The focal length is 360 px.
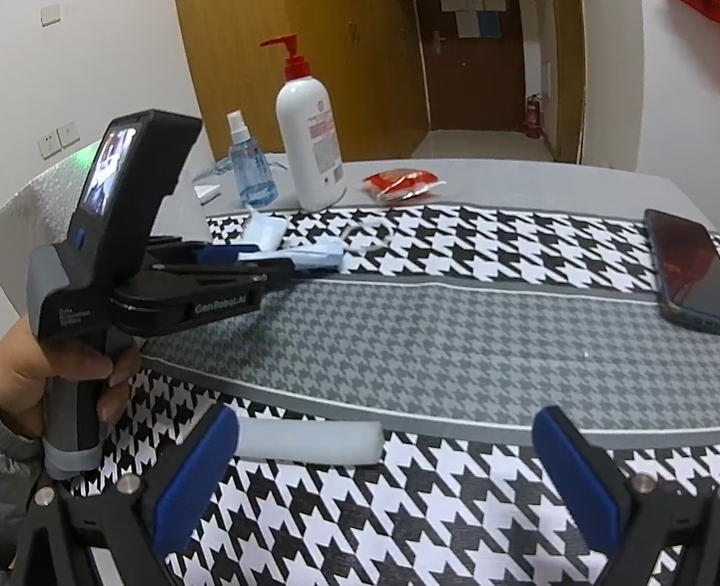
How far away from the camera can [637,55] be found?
2.302 ft

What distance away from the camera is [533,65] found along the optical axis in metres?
2.708

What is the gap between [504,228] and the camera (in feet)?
0.954

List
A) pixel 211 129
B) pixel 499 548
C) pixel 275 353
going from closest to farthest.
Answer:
pixel 499 548, pixel 275 353, pixel 211 129

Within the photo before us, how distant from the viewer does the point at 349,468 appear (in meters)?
0.152

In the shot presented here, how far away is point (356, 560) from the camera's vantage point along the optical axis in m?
0.115

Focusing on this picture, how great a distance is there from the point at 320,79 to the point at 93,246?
158.6cm

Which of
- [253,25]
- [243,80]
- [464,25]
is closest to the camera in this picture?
[253,25]

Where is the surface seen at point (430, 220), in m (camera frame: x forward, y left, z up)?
(0.324, -0.066, 0.069)

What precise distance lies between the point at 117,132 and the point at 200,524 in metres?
0.204

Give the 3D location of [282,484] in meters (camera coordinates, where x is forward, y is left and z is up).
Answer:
(0.150, 0.038, -0.091)

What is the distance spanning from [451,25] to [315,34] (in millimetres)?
2399

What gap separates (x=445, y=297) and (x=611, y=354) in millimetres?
116

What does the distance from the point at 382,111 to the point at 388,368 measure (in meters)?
2.354

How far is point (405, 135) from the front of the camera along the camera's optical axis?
2732mm

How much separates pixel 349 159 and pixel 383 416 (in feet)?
5.854

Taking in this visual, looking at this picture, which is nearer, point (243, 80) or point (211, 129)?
point (243, 80)

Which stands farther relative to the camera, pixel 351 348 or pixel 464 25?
pixel 464 25

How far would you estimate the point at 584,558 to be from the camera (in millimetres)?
90

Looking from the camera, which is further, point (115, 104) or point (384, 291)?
point (115, 104)

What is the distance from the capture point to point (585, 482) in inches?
2.60

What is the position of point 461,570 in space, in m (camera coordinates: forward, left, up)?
(0.104, -0.038, -0.109)

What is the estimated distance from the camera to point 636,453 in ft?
0.386
